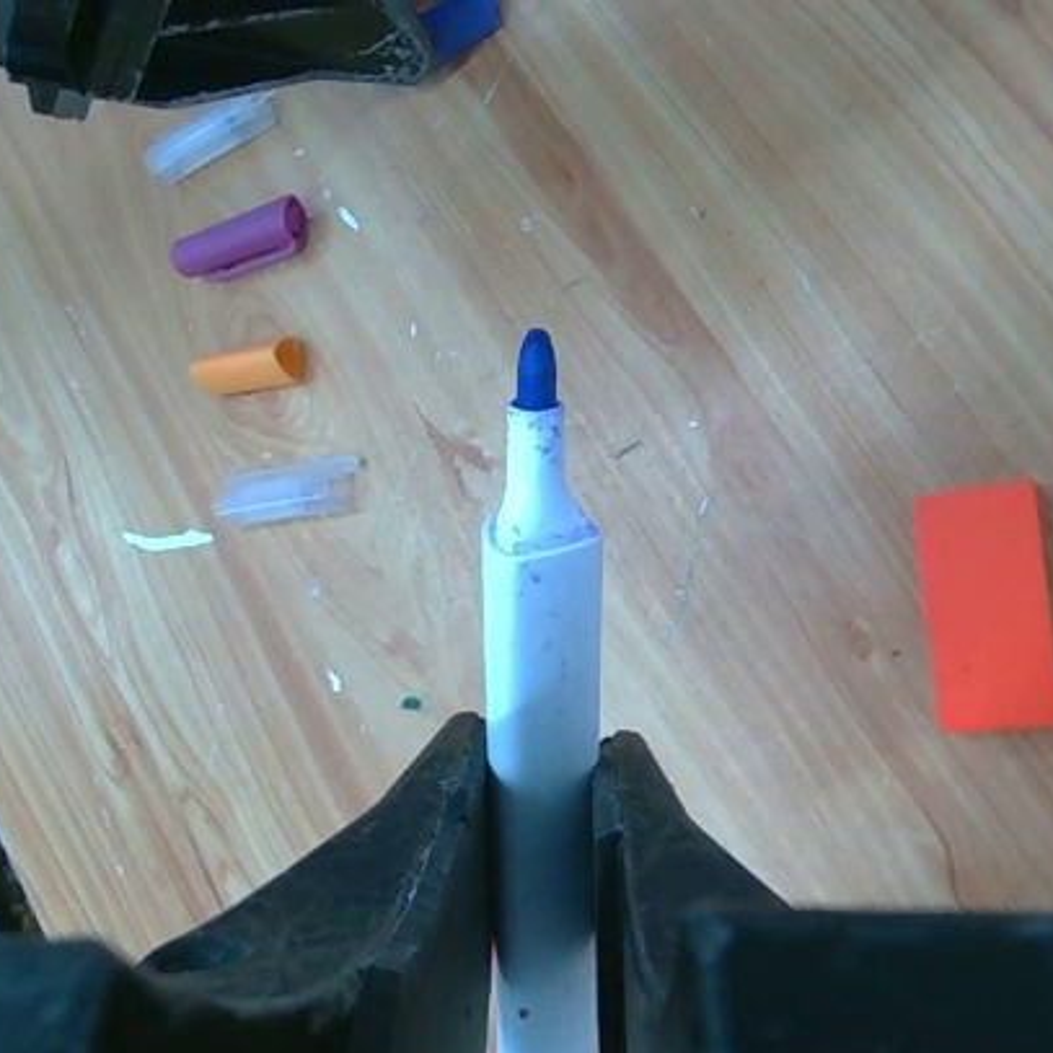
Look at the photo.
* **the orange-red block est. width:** 2.4 centimetres.
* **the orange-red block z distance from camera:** 22.7 centimetres.
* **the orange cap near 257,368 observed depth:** 30.2 centimetres.
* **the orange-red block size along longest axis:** 4.8 centimetres.
